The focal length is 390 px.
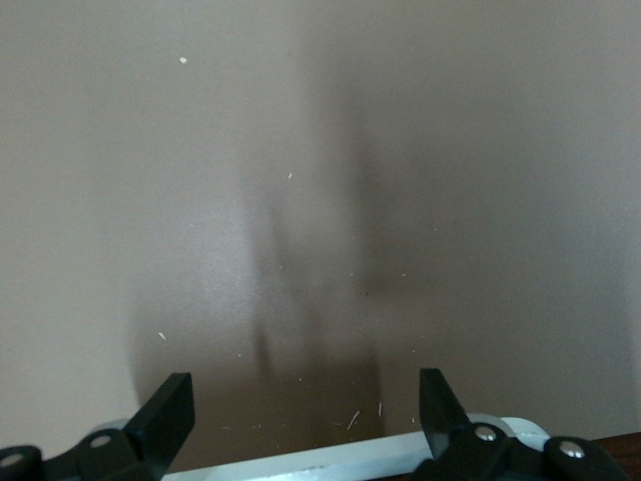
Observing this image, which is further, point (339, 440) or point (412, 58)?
point (339, 440)

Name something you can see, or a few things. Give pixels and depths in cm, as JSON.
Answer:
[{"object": "white handle", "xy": [331, 456], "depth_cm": 15.0}]

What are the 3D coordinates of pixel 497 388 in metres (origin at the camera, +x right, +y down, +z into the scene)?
(0.125, 0.103, 0.277)

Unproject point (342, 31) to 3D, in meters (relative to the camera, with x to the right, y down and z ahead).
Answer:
(0.012, -0.141, 0.255)

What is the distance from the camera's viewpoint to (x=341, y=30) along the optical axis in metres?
0.255

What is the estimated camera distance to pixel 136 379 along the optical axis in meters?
0.274

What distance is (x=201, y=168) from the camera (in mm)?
261

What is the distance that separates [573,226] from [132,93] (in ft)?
1.030

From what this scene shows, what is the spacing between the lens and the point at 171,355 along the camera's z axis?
273mm

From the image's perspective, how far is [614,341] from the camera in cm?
27.5

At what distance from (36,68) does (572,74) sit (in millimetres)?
357

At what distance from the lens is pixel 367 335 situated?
0.273m

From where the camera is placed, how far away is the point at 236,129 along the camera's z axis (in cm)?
26.0

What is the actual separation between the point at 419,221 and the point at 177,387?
0.187 meters

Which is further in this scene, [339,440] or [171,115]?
[339,440]

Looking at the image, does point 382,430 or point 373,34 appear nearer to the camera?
point 373,34

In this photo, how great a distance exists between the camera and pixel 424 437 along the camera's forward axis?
0.153 m

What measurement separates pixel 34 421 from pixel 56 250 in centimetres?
12.5
